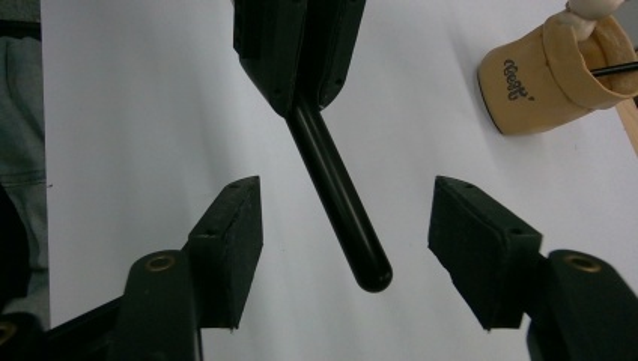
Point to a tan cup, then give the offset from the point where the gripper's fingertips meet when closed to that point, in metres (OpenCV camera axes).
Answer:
(552, 80), offset (0.156, -0.077, 0.116)

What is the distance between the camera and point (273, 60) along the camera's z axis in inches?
3.73

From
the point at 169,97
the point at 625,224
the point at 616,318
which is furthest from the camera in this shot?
the point at 625,224

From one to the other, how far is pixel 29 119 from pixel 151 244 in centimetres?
18.2

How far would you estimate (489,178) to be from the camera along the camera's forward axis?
26.0cm

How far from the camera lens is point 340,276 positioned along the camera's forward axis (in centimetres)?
19.6

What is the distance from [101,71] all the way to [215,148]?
7.5 centimetres

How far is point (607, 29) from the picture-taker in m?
0.24

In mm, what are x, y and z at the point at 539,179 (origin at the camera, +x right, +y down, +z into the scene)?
(191, 0, 281)

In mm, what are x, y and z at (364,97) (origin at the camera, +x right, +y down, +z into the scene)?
(34, -61, 239)

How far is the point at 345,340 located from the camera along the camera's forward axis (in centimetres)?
18.6

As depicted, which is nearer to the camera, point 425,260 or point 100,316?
point 100,316

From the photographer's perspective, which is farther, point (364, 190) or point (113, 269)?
point (364, 190)

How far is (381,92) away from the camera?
0.807 ft

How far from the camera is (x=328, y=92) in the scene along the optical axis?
11.2cm

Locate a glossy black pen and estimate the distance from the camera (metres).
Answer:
(336,197), 0.105 metres

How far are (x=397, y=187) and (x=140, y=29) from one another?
191 mm

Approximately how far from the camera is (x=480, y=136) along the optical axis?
0.886 ft

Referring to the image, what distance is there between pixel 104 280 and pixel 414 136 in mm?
212
